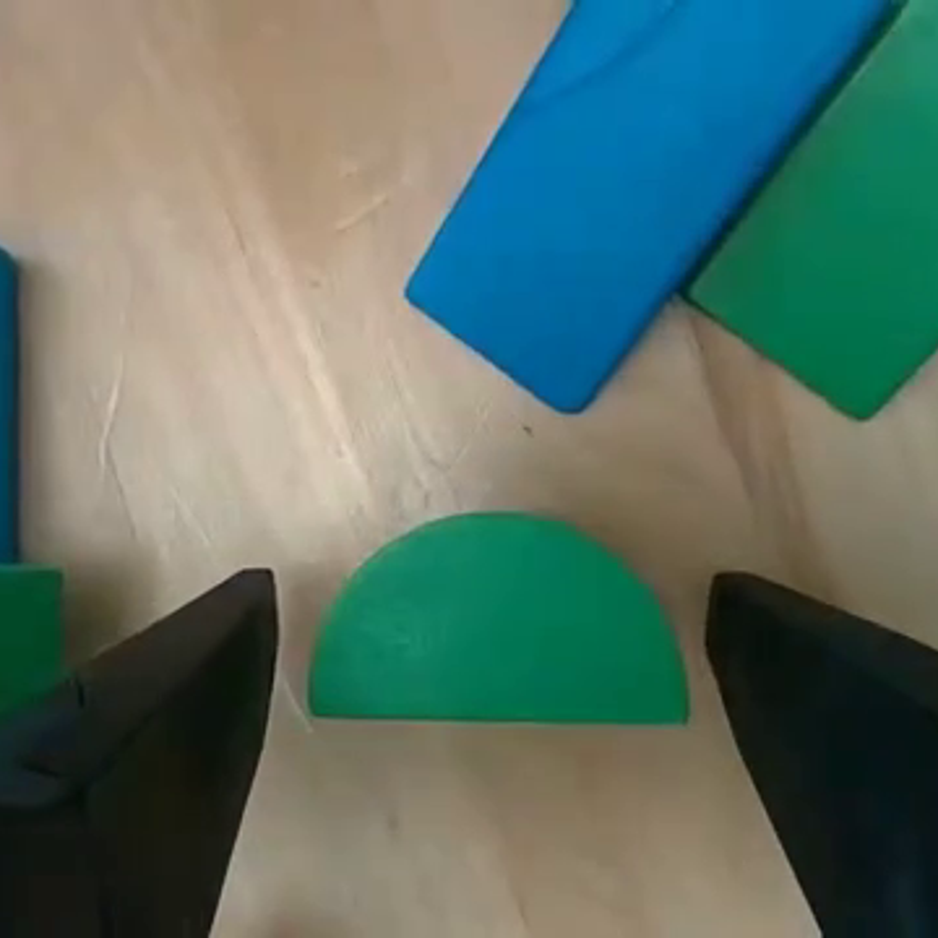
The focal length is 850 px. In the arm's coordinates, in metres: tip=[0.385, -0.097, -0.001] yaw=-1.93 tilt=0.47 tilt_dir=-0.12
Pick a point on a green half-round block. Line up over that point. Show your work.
Green half-round block: pixel (501, 629)
Where the gripper would land: (493, 625)
Error right in the image ~ 0.001 m
Error up in the image ~ 0.001 m
Image right, in the arm's axes = (cos(yaw), sin(yaw)) = (cos(-1.93), sin(-1.93)) = (-0.352, -0.936)
Image up, in the arm's axes = (-sin(yaw), cos(yaw)) = (0.936, -0.352)
Move = error right * image right + error up * image up = 0.001 * (-0.352, -0.936) + 0.001 * (0.936, -0.352) = (0.001, -0.001) m
New position = tip + move = (0.385, -0.097) + (0.001, -0.001) = (0.386, -0.098) m
Distance to move = sqrt(0.001**2 + (-0.001)**2) = 0.001 m
Lined up already (within 0.02 m)? 0.001 < 0.02, so yes
